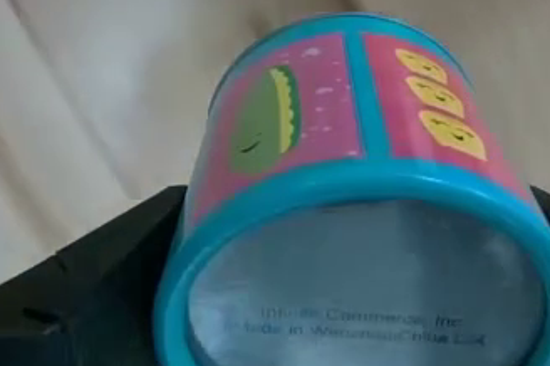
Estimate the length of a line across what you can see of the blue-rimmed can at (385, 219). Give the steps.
Real span ~ 4.9 cm
Opposite edges: (183, 219), (544, 219)
Span in pixels = 544 - 183 = 361 px
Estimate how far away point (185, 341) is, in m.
0.081
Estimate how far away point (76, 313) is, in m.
0.063
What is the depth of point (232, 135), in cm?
8.6
